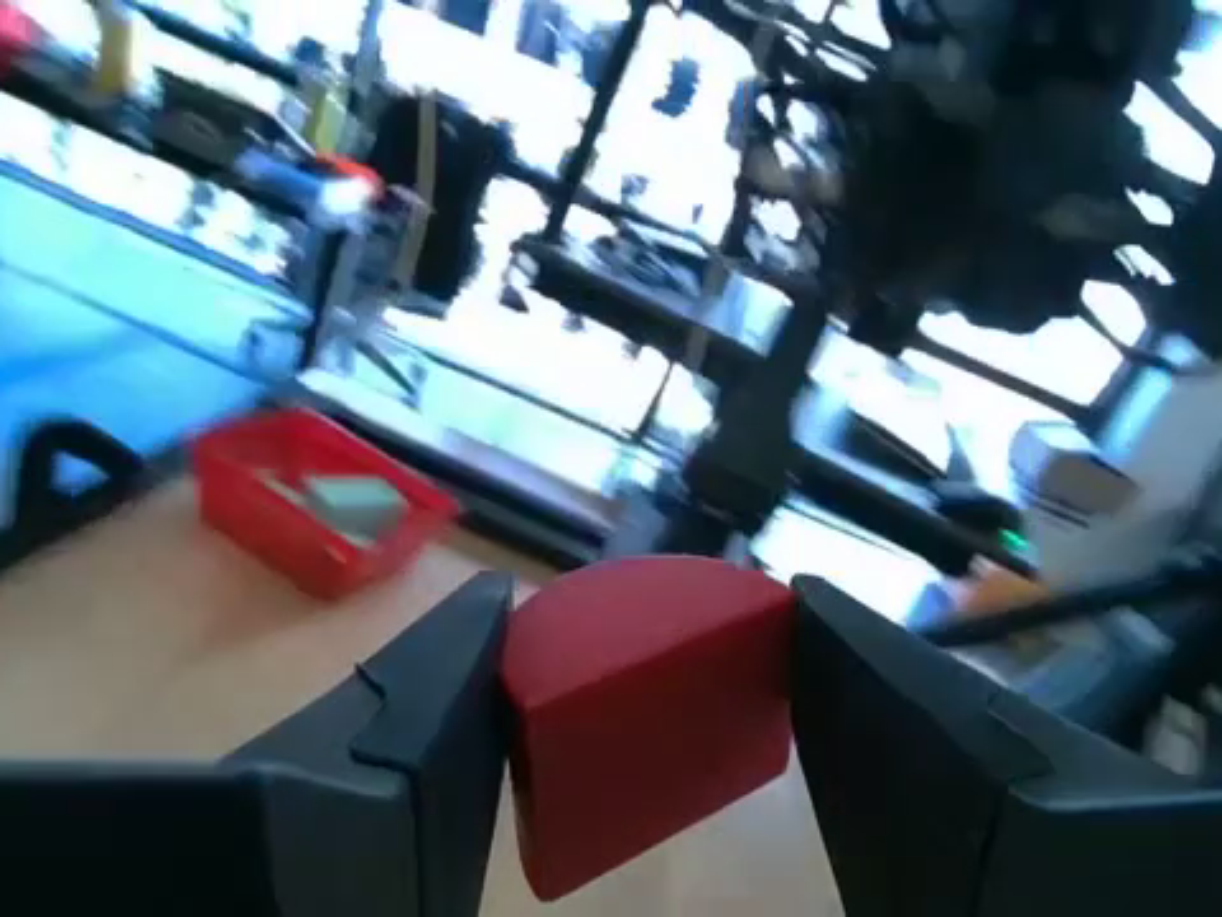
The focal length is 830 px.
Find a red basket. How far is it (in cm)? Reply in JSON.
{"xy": [291, 444], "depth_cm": 61.0}
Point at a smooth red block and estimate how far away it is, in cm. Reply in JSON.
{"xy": [647, 638], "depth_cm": 9.0}
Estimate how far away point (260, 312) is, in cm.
346.8
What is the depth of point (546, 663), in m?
0.09
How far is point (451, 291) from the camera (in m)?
2.94
